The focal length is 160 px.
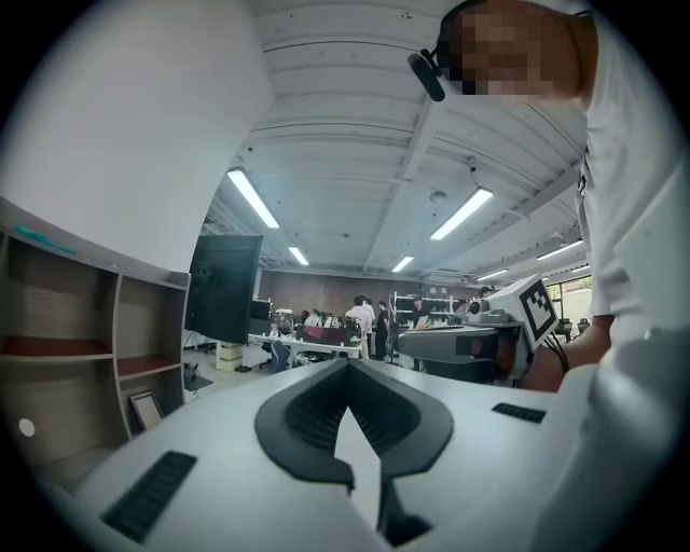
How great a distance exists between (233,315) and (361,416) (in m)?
1.09

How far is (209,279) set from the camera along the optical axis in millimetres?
863

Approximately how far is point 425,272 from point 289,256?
3839mm

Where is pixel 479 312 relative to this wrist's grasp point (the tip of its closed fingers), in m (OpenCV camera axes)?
(0.167, -0.009, 0.061)

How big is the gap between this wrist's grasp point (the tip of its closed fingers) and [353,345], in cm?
236.9

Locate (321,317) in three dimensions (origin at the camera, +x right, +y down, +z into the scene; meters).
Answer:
(-0.356, 0.669, 2.650)

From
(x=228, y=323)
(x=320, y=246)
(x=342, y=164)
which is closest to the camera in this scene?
(x=228, y=323)

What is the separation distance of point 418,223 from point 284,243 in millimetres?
3084

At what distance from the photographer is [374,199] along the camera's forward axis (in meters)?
2.30

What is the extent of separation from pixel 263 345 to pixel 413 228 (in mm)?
3710

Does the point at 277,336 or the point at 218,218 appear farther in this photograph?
the point at 218,218

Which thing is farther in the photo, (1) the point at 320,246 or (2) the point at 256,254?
(1) the point at 320,246

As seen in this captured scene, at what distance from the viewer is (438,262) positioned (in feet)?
13.64

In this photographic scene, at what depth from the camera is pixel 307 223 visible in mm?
3111

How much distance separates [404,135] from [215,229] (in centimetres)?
395.2

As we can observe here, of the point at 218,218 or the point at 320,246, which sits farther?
the point at 320,246

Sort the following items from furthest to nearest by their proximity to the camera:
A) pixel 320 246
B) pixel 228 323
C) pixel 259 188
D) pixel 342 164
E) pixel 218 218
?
pixel 320 246 → pixel 218 218 → pixel 259 188 → pixel 342 164 → pixel 228 323

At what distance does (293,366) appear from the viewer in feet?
9.50

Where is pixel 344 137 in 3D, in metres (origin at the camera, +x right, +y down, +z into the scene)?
(0.014, -1.426, 1.344)

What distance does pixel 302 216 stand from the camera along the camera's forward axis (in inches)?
112.25

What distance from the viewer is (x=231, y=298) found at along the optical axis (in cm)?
91.4

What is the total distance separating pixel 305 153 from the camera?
156.0 cm

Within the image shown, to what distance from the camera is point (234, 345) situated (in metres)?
2.47

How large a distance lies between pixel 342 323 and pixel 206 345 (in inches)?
139.00

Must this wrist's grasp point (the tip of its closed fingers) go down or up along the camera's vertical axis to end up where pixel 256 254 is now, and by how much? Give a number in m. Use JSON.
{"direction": "up", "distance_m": 0.200}

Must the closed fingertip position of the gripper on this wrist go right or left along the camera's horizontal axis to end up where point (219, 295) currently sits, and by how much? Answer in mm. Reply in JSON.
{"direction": "left", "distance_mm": 818}

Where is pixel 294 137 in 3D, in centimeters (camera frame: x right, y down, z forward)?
(-50.3, -146.7, 134.5)
